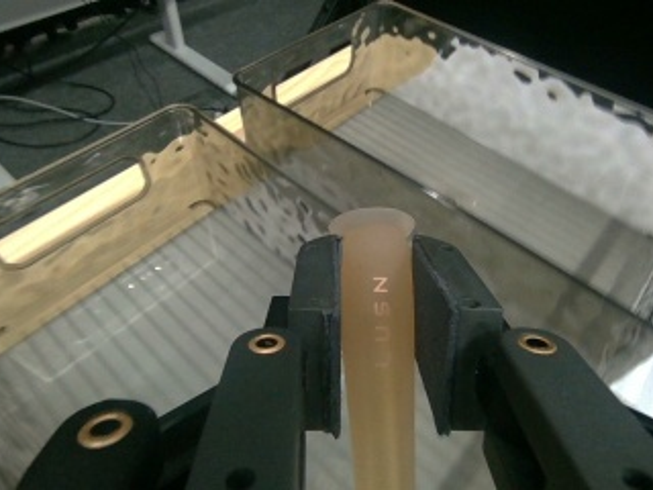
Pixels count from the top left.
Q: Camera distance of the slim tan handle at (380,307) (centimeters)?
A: 8.4 centimeters
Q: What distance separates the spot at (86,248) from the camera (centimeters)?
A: 24.9 centimeters
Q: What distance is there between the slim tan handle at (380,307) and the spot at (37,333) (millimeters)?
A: 231 millimeters
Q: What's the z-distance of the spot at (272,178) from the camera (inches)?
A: 9.0 inches
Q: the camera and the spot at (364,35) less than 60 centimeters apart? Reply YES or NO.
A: YES
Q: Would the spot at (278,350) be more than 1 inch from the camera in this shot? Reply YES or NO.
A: YES
